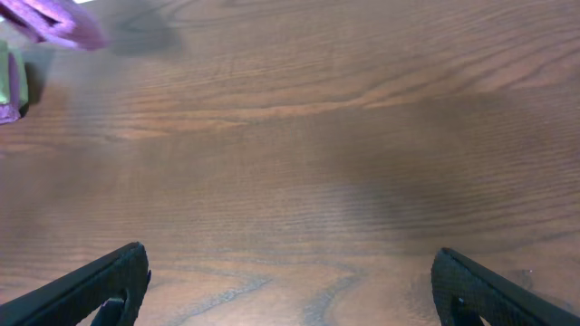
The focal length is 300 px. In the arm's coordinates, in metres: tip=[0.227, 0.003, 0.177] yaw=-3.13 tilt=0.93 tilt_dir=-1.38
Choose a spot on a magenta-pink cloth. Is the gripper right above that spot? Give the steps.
Magenta-pink cloth: at (53, 21)
Where the gripper would land: (335, 298)
Error right in the image ≈ -0.284 m
Error up in the image ≈ 0.273 m
Image right, in the arm's axes = (cos(yaw), sin(yaw)) = (cos(-3.13), sin(-3.13)) = (-1.000, -0.012)
Image up, in the arm's axes = (-sin(yaw), cos(yaw)) = (0.012, -1.000)
Move = error right · image right + error up · image up = -0.284 · (-1.000, -0.012) + 0.273 · (0.012, -1.000) = (0.287, -0.270) m
Target = tip + move = (0.227, 0.003) + (0.287, -0.270) = (0.514, -0.267) m
Distance to move = √(0.287² + (-0.270)²) = 0.394 m
Lined up (within 0.02 m)? 0.394 ≥ 0.02, so no
